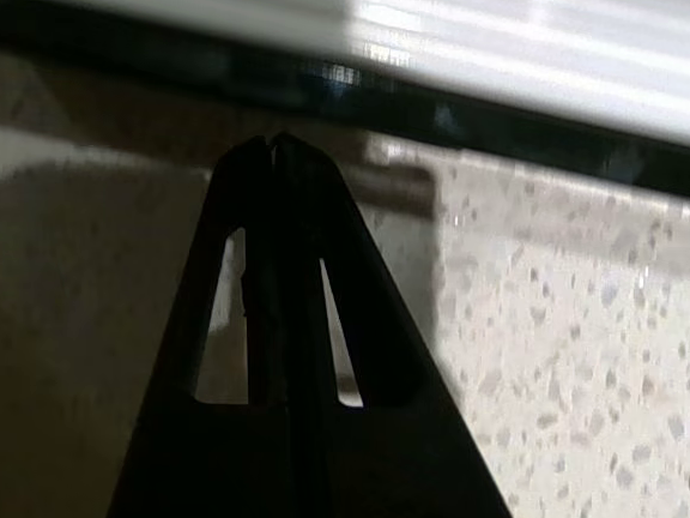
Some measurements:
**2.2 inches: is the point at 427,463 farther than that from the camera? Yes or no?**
Yes

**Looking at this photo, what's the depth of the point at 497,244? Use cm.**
18.7 centimeters

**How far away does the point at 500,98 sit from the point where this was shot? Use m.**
0.109 meters

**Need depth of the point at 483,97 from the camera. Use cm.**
10.9 centimeters

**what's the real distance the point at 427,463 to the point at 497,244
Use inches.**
4.4 inches

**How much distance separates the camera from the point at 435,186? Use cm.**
18.1 centimeters

